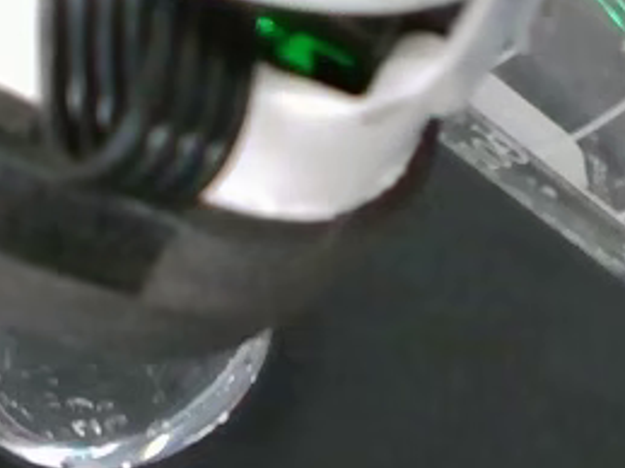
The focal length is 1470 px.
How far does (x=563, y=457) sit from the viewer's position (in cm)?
25.1

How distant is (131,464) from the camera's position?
0.856 ft

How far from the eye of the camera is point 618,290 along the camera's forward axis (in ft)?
0.87

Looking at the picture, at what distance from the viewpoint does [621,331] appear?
0.856ft

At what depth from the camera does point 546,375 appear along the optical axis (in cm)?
25.9

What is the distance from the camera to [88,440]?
9.79 inches
